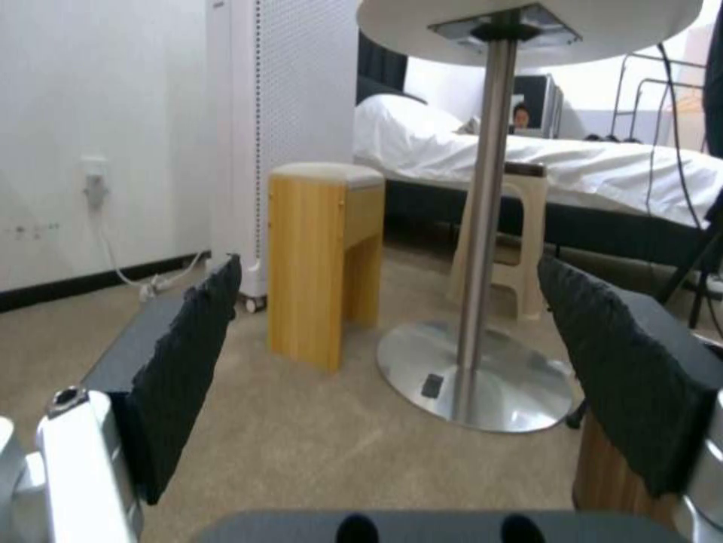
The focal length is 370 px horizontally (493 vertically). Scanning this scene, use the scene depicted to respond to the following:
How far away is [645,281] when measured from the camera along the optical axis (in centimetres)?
172.8

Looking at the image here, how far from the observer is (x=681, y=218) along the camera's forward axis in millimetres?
1522

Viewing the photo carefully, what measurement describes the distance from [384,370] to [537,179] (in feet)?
2.956

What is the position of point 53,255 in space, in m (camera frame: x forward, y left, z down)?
(1.298, 1.102, -0.036)

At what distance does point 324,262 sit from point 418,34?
21.47 inches

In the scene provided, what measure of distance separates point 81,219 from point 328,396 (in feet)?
3.672

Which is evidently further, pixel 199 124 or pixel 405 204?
pixel 405 204

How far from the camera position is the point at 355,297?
1.296 m

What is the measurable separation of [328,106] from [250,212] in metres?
0.443

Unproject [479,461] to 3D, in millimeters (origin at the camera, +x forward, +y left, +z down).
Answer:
(762, -246, 302)

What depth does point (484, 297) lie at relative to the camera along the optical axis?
3.363 feet

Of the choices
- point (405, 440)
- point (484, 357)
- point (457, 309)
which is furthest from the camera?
point (457, 309)

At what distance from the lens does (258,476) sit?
27.09 inches

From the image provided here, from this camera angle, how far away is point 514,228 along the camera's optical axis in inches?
67.89

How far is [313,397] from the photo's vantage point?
0.917 meters

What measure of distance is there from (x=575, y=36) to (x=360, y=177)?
1.944 ft

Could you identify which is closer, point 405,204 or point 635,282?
point 635,282

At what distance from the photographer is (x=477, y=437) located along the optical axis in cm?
82.7

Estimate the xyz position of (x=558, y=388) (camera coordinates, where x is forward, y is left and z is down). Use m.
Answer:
(0.997, -0.540, 0.245)

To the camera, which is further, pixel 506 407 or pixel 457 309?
pixel 457 309

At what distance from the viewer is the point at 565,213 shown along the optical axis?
1.812 m

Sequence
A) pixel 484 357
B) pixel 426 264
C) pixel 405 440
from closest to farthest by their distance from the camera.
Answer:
pixel 405 440 < pixel 484 357 < pixel 426 264

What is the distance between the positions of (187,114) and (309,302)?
1.053m
